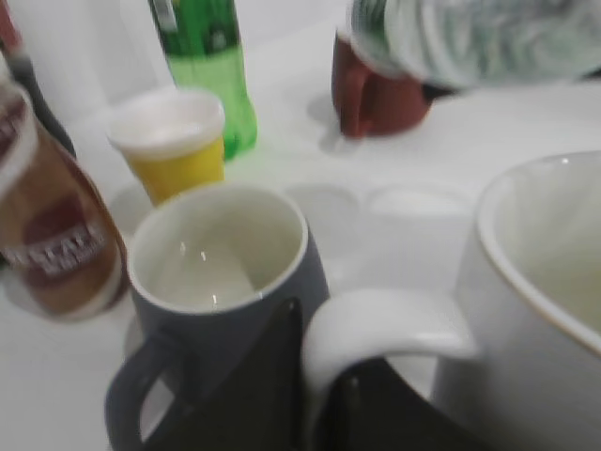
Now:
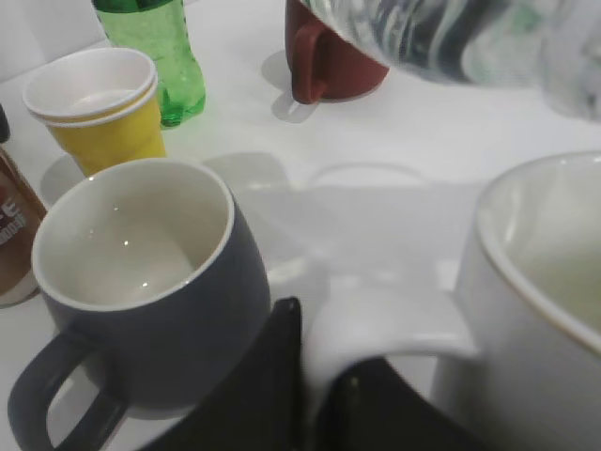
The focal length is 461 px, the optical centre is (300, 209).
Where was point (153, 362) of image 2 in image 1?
[231, 367]
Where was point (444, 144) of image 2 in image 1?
[488, 177]
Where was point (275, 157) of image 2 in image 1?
[325, 188]
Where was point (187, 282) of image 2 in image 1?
[267, 290]
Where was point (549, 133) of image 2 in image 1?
hidden
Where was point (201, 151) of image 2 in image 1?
[254, 183]
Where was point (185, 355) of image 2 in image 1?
hidden
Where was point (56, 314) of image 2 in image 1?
[144, 319]
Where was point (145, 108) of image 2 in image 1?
[213, 141]
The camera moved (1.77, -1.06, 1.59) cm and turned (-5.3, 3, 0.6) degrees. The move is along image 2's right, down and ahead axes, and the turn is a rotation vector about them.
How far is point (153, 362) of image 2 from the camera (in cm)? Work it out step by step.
Match in image 1: (231, 367)
Lens distortion: small
Without the rotation = (231, 367) rotated by (5.3, -3, -0.6) degrees = (210, 323)
Disparity in x = 210 − 153 = 57 px
Pixels from centre = 210 − 300 = -90 px
Depth = (focal length × move right − pixels from centre × move ahead) / disparity = (461 × 1.77 − (-90) × 1.59) / 57 = (815.97 − (-143.1)) / 57 = 959.07 / 57 = 16.8 cm
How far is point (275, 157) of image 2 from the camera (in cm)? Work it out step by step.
Match in image 1: (325, 188)
Lens distortion: small
Without the rotation = (325, 188) rotated by (5.3, -3, -0.6) degrees = (300, 145)
Disparity in x = 300 − 275 = 25 px
Pixels from centre = 300 − 300 = 0 px
Depth = (focal length × move right − pixels from centre × move ahead) / disparity = (461 × 1.77 − 0 × 1.59) / 25 = (815.97 − 0) / 25 = 815.97 / 25 = 32.6 cm
